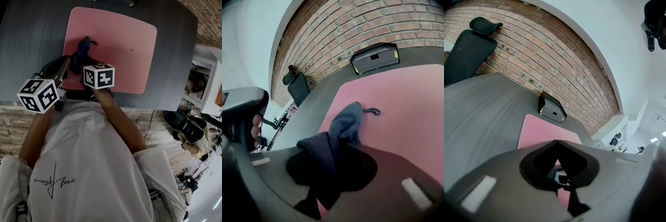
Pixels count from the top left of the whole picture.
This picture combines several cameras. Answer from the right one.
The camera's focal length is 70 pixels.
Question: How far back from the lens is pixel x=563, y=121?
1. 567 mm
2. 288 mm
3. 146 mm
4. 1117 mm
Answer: 1. 567 mm

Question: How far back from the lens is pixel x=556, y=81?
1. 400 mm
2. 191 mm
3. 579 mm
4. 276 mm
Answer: 3. 579 mm

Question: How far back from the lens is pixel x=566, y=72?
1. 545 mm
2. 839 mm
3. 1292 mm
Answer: 1. 545 mm

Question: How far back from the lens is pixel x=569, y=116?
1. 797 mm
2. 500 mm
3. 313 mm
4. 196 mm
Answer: 1. 797 mm

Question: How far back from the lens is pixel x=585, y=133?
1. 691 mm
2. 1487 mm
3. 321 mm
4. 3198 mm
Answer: 1. 691 mm

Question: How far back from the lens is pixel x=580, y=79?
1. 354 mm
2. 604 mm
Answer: 2. 604 mm

